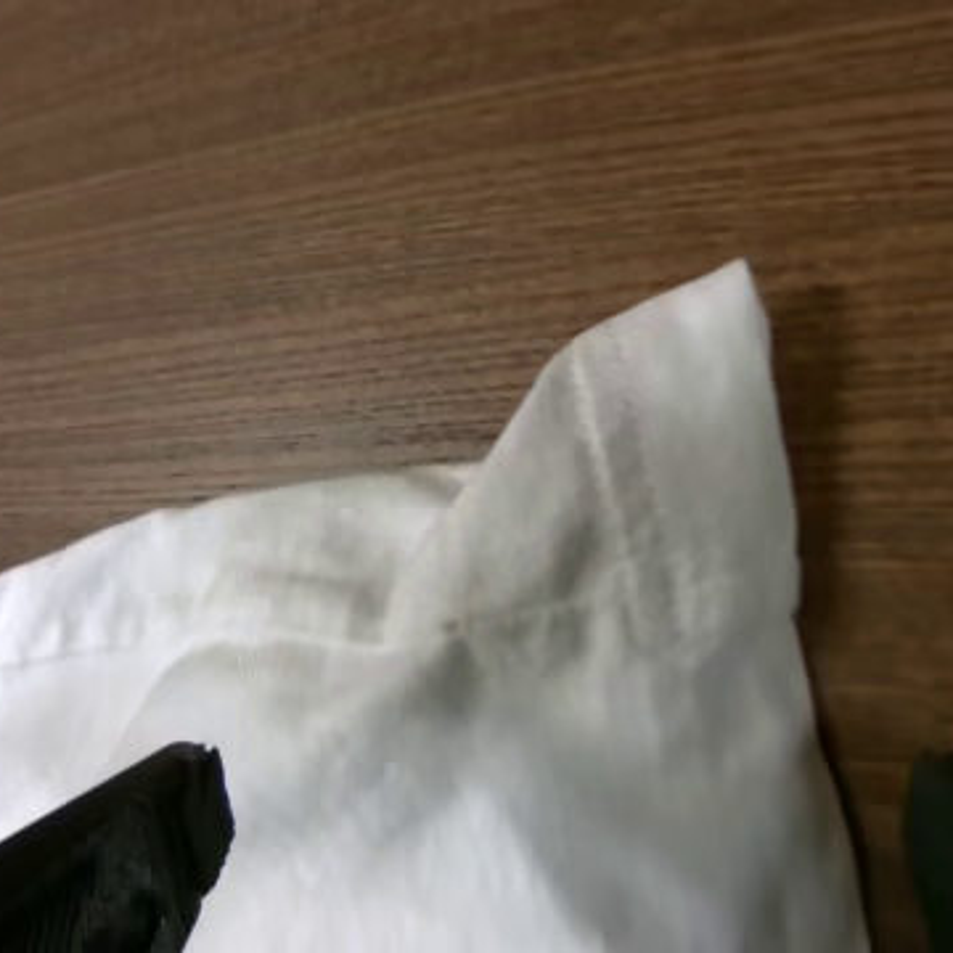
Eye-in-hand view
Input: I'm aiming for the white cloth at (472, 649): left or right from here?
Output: left
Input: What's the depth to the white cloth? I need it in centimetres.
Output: ~13.0 cm
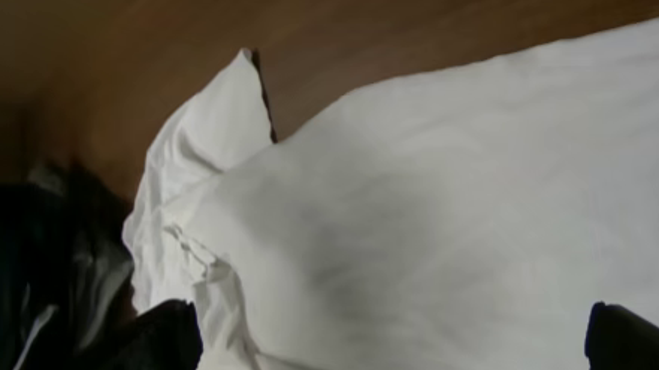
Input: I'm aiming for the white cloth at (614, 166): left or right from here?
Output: right
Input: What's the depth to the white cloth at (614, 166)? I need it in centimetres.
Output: ~28.9 cm
